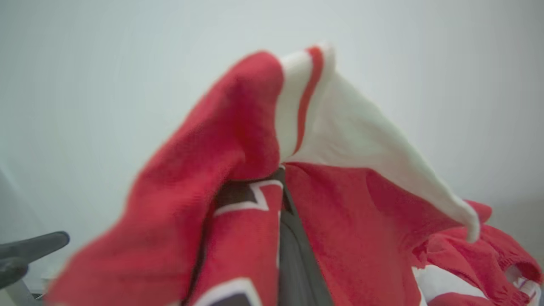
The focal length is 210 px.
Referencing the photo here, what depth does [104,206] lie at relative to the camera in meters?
0.666

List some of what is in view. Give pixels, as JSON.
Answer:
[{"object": "clothing", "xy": [237, 140]}]

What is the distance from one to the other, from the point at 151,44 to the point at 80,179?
0.483 m

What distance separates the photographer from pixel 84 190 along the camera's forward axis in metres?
0.656

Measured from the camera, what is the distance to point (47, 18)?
0.506 metres

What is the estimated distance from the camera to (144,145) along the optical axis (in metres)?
0.589

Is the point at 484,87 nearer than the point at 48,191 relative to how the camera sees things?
Yes

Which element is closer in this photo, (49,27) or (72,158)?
(49,27)

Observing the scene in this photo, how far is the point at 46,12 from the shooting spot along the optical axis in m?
0.501

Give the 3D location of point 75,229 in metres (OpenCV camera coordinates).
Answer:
(-0.691, 0.212, 0.708)

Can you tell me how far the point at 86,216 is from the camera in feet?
2.247

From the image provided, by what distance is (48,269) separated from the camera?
2.565 feet

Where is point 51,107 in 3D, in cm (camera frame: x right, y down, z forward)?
(-65.0, -18.4, 58.4)

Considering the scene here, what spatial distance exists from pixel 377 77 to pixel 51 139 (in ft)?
3.128

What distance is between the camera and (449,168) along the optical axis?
521mm

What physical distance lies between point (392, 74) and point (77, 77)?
82.4cm

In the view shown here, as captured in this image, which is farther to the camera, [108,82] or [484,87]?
[108,82]

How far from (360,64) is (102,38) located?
0.650m
